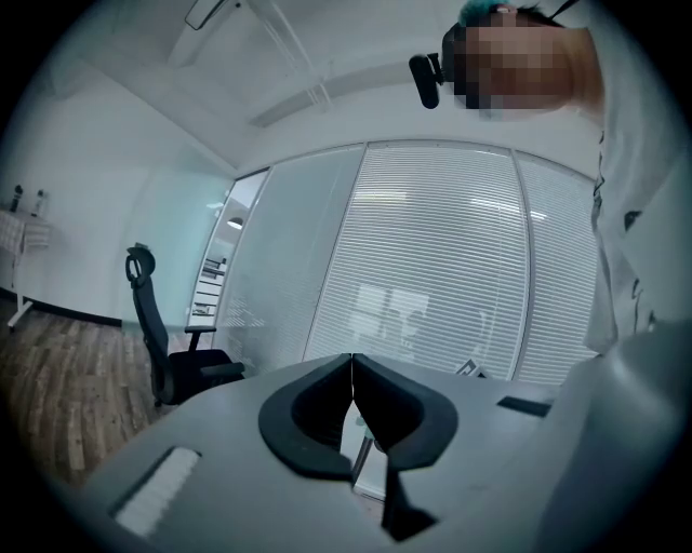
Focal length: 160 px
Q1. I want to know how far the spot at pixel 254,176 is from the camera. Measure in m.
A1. approximately 1.840 metres

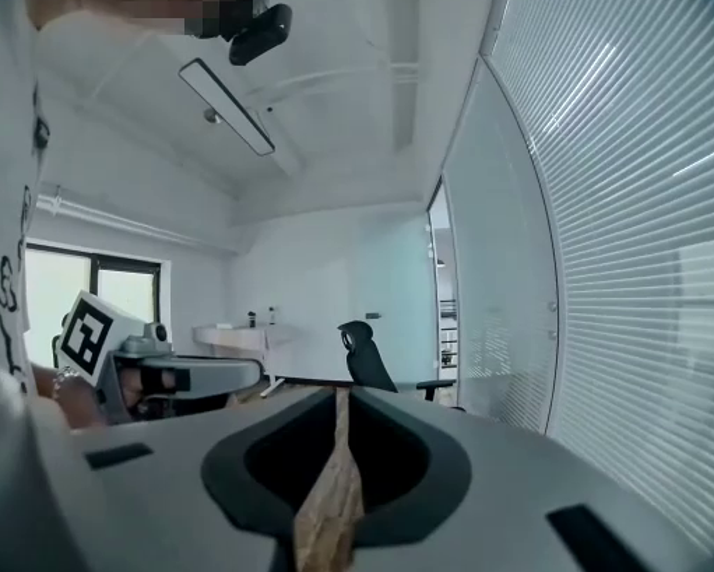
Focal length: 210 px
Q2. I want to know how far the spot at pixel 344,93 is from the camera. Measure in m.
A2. approximately 1.908 metres

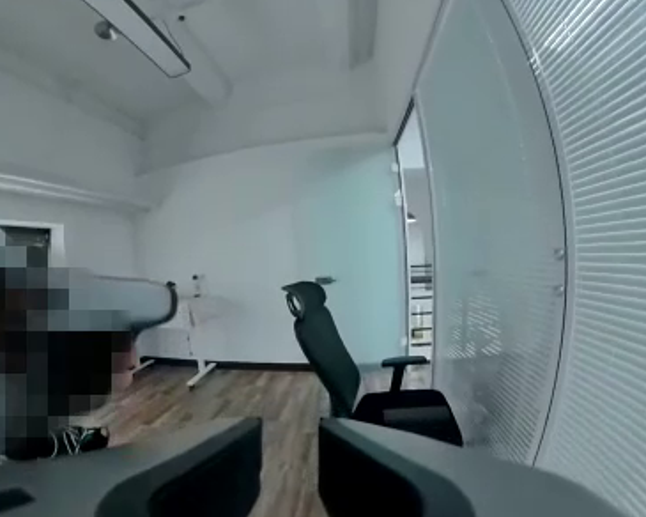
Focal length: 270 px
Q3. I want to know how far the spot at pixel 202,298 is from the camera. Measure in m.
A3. approximately 2.901 metres

